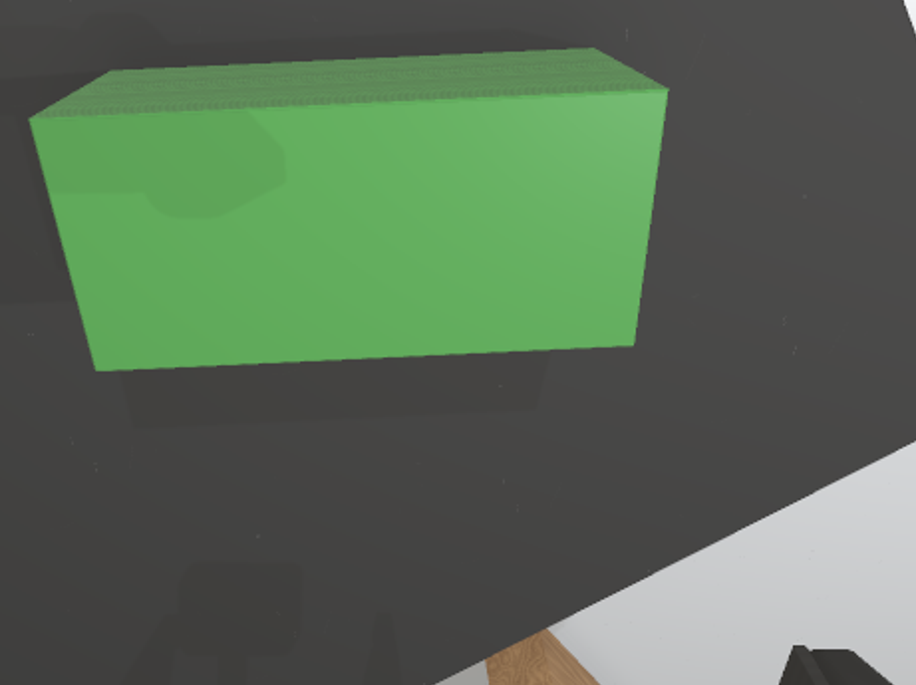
fingertip-to-box at (354,207) lateral offset: left 8 mm
gripper centering move for the point at (746,18): right 153 mm; up 48 mm
remaining stroke from the jaw tips to the box at (354,207): 187 mm
depth to the point at (746,18): 320 mm
